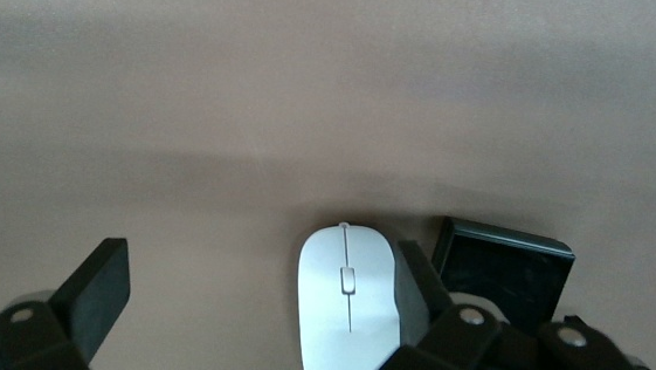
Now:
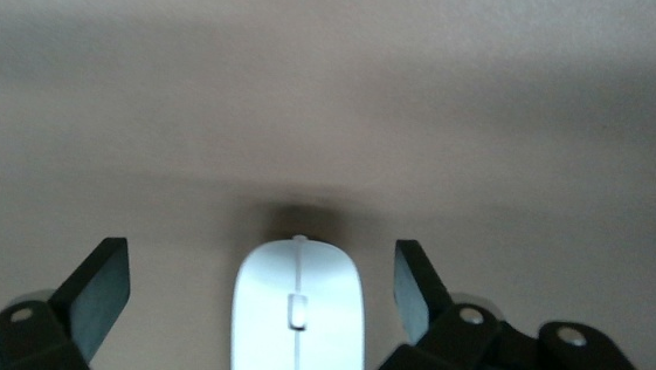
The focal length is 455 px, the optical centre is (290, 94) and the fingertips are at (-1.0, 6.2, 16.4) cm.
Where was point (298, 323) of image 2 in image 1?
[349, 289]
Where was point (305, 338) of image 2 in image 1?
[355, 300]
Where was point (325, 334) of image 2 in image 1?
[372, 297]
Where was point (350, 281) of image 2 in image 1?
[388, 255]
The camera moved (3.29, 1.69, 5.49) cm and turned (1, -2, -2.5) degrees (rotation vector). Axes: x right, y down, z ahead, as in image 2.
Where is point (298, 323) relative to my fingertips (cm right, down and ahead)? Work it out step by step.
Same point in image 1: (349, 289)
Lens distortion: small
Corrected for the turn = (349, 289) rotated by (-1, 2, 2.5) degrees = (357, 302)
Shift in x = 357 − 298 = 59 px
Pixels from centre = 357 − 290 = 67 px
Depth = (focal length × move right − pixels from centre × move ahead) ÷ shift = (455 × 3.29 − 67 × 5.49) ÷ 59 = (1496.95 − 367.83) ÷ 59 = 1129.12 ÷ 59 = 19.1 cm
Right of the camera = (x − centre x) × depth ÷ focal length = (298 − 290) × 19.1 ÷ 455 = 0.3 cm
Down from the camera = (y − centre y) × depth ÷ focal length = (323 − 94) × 19.1 ÷ 455 = 9.6 cm
Offset = (right, down, depth) − fingertips = (0.3, 9.6, 19.1) − (-1.0, 6.2, 16.4) = (1.3, 3.4, 2.7) cm
If I closed now, would that point be between the fingertips? no
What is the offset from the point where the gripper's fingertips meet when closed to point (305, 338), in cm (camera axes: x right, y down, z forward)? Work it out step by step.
Same point in image 1: (355, 300)
Lens distortion: small
Corrected for the turn = (355, 300) rotated by (-1, 2, 2.5) degrees = (363, 314)
Shift in x = 363 − 305 = 58 px
Pixels from centre = 363 − 290 = 73 px
Depth = (focal length × move right − pixels from centre × move ahead) ÷ shift = (455 × 3.29 − 73 × 5.49) ÷ 58 = (1496.95 − 400.77) ÷ 58 = 1096.18 ÷ 58 = 18.9 cm
Right of the camera = (x − centre x) × depth ÷ focal length = (305 − 290) × 18.9 ÷ 455 = 0.6 cm
Down from the camera = (y − centre y) × depth ÷ focal length = (338 − 94) × 18.9 ÷ 455 = 10.1 cm
Offset = (right, down, depth) − fingertips = (0.6, 10.1, 18.9) − (-1.0, 6.2, 16.4) = (1.6, 3.9, 2.5) cm
If I closed now, would that point be between the fingertips? no
